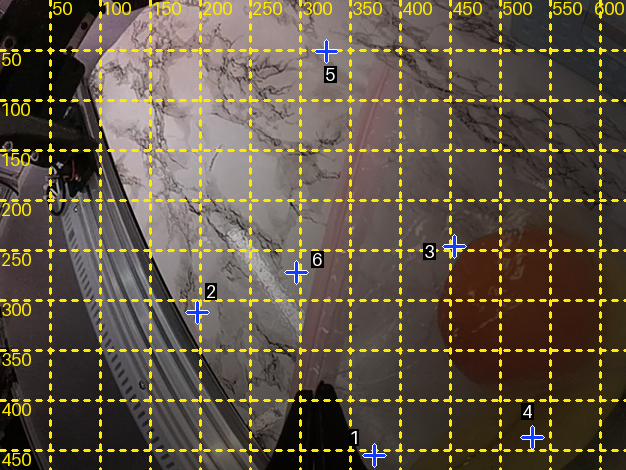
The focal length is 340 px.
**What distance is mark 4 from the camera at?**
0.163 metres

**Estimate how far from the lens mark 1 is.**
0.212 metres

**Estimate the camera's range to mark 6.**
0.262 metres

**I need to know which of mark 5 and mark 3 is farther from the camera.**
mark 5

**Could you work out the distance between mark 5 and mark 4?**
0.360 metres

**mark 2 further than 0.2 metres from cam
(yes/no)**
yes

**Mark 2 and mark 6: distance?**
0.108 metres

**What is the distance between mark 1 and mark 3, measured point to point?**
0.166 metres

